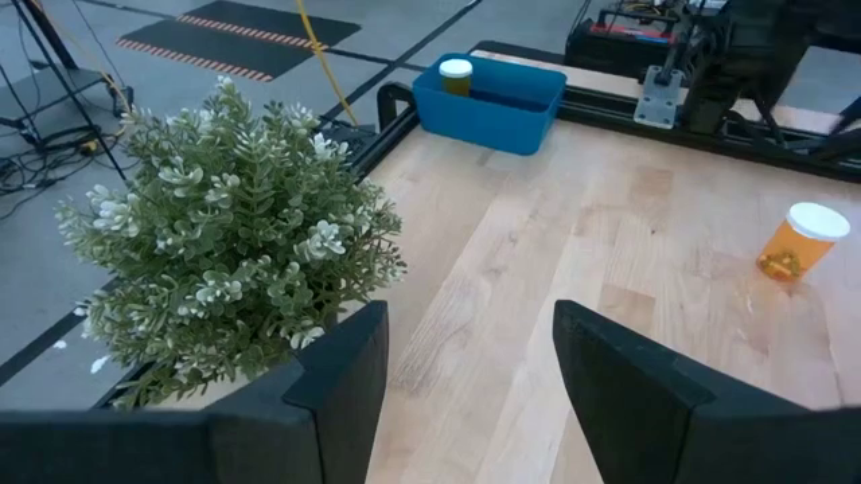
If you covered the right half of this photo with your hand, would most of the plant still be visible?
yes
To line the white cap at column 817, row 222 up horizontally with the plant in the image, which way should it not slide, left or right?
right
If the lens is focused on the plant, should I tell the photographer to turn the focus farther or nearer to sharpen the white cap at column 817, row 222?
farther
